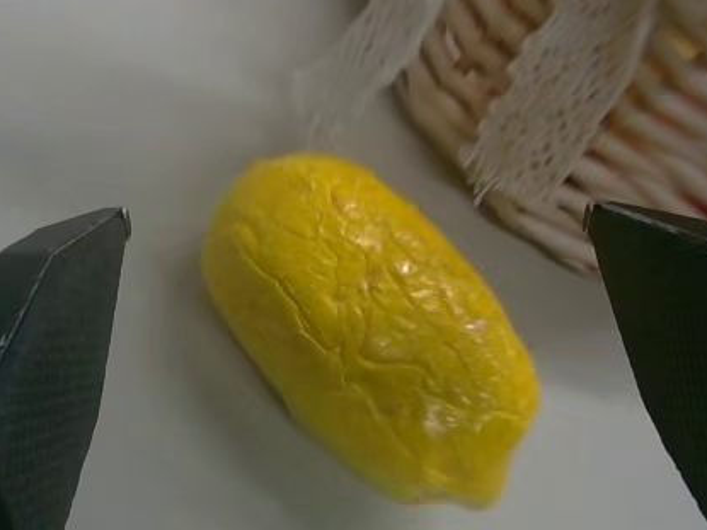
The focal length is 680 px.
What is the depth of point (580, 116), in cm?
15.8
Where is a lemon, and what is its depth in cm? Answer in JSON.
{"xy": [390, 351], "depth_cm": 12.3}
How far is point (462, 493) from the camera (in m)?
0.13
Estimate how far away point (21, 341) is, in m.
0.06
